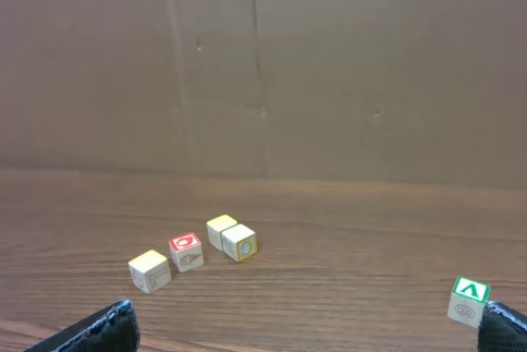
Q: Would nudging the camera leftward bring the hammer-marked block @ 150,274 closer to the middle of the view?
A: Yes
Q: Suppose a camera move to centre the hammer-marked block @ 150,274 is too large. Which side of centre will the hammer-marked block @ 150,274 end up on, left or right?
A: Right
